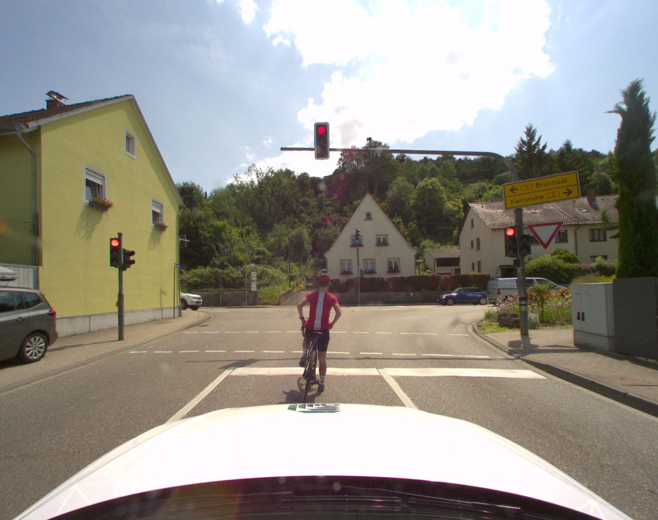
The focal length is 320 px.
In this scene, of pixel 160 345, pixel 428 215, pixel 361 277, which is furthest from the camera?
pixel 428 215

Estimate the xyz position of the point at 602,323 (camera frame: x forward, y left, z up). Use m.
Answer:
(6.76, -5.54, -1.30)

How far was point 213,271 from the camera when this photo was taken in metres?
33.6

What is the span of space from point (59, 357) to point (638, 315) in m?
11.8

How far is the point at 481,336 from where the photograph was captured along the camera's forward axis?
9334 mm

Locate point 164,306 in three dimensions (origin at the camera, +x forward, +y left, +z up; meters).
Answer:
(15.28, 8.27, -2.30)

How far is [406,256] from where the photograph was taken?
35122 millimetres

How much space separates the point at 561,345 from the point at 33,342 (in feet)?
38.2

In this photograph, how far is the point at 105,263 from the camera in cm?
1139

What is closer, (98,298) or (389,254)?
(98,298)

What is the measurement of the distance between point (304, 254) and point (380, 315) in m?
40.5

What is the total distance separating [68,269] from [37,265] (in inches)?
39.0

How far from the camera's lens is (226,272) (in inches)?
1342

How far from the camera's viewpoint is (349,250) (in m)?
35.4

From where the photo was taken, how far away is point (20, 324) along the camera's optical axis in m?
6.05

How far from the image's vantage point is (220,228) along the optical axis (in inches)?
1662

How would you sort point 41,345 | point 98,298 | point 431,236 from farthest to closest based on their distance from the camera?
point 431,236 → point 98,298 → point 41,345

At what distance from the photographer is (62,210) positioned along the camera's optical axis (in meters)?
9.73

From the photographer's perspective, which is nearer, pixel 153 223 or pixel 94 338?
pixel 94 338

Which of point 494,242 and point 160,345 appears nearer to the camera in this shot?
point 160,345

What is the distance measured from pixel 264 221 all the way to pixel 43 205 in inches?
2260

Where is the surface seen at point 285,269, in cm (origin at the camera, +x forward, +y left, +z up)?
(4731, 668, -157)

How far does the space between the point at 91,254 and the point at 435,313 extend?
1550 centimetres
